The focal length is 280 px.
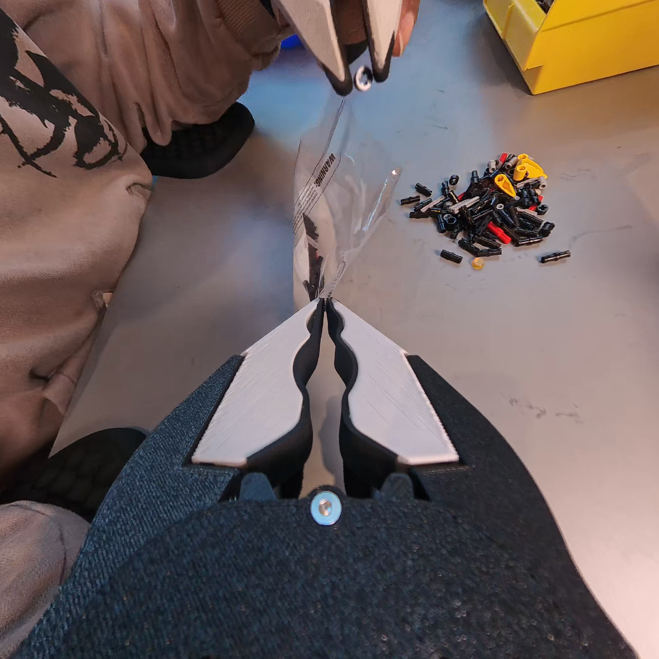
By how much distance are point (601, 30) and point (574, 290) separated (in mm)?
219

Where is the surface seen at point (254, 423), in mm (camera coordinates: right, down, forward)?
(-20, 24, 72)

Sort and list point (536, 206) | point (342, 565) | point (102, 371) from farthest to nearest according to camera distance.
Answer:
point (102, 371) > point (536, 206) > point (342, 565)

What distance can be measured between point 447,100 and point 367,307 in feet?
0.830

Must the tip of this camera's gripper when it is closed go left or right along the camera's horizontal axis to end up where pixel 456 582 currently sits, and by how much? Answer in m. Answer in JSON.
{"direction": "right", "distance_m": 0.020}

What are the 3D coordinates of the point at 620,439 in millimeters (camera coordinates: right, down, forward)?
(153, 58, 146)

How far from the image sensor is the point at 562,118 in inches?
9.60

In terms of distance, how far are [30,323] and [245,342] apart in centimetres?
16.4

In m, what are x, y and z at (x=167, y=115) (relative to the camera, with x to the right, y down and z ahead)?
(-0.187, -0.247, 0.320)

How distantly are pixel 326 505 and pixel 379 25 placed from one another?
15.9 centimetres

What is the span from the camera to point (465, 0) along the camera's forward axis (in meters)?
0.360

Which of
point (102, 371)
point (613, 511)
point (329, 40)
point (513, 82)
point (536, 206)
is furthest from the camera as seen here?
point (513, 82)

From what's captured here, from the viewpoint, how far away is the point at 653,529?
13.0cm

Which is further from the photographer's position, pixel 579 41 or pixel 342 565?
pixel 579 41

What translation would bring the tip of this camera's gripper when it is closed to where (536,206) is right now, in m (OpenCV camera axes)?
(0.156, -0.078, 0.055)

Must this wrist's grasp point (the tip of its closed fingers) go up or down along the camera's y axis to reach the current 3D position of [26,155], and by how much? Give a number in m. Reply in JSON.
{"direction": "up", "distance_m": 0.126}

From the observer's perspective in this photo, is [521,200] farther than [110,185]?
No

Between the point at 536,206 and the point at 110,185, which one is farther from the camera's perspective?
the point at 110,185

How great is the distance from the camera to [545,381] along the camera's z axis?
0.164 metres

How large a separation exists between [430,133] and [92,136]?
13.09 inches

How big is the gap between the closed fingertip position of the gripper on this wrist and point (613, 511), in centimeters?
17.4

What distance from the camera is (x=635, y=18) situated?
0.211 m

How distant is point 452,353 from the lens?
7.21 inches

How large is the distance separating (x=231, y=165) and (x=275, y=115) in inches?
3.64

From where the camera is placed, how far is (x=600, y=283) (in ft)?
0.590

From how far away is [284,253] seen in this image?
253mm

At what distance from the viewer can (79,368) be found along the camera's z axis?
24.7cm
